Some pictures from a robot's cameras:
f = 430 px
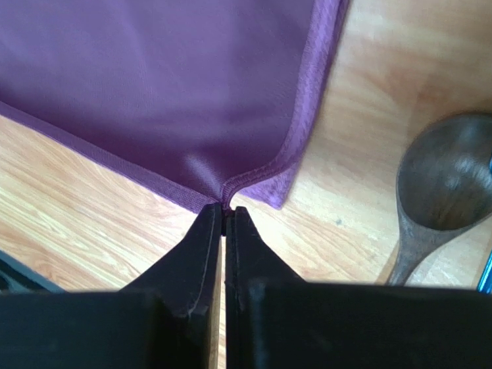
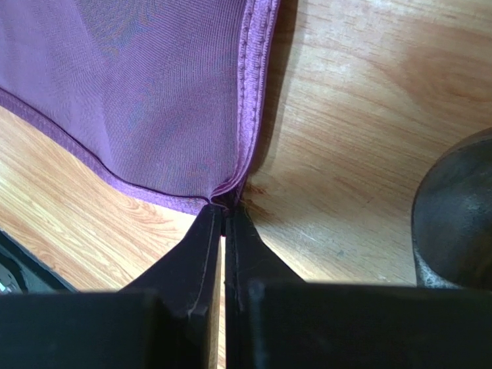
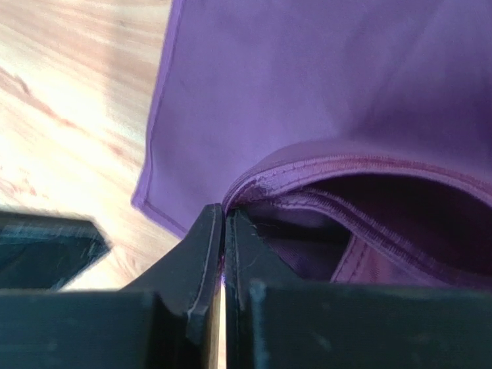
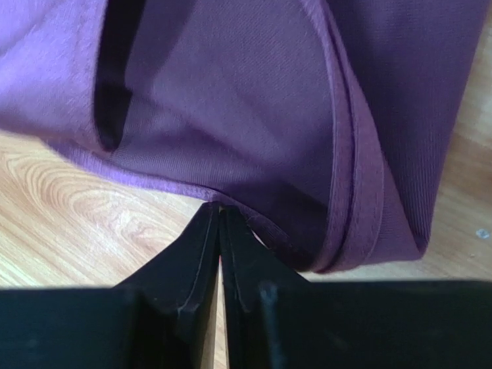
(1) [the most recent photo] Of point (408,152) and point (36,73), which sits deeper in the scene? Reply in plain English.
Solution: Point (36,73), it's more distant.
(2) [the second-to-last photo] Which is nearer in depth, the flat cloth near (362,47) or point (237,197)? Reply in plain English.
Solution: Point (237,197) is the nearer one.
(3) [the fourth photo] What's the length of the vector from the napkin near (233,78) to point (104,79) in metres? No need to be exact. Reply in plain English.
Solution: I'd say 0.05 m.
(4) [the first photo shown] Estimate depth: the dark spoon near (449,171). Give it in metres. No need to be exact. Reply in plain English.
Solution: It's 0.13 m away.
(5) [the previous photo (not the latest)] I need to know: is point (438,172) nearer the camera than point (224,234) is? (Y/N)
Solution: N.
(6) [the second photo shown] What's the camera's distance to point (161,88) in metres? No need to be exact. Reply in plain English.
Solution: Depth: 0.14 m.
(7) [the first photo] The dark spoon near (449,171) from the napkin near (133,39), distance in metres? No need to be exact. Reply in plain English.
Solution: roughly 0.13 m
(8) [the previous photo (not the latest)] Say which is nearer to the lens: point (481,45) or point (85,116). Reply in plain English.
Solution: I'd say point (481,45).
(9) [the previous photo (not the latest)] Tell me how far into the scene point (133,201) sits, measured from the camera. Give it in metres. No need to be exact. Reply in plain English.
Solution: Point (133,201) sits about 0.29 m away.
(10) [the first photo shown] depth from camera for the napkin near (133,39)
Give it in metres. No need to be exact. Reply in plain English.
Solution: Roughly 0.17 m from the viewpoint.
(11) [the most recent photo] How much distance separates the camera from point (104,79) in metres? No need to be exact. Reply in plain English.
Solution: That's 0.15 m.
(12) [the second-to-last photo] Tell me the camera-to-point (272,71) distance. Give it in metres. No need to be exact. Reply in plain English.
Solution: Somewhere near 0.20 m.
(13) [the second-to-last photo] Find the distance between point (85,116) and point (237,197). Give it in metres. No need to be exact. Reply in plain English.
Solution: 0.20 m
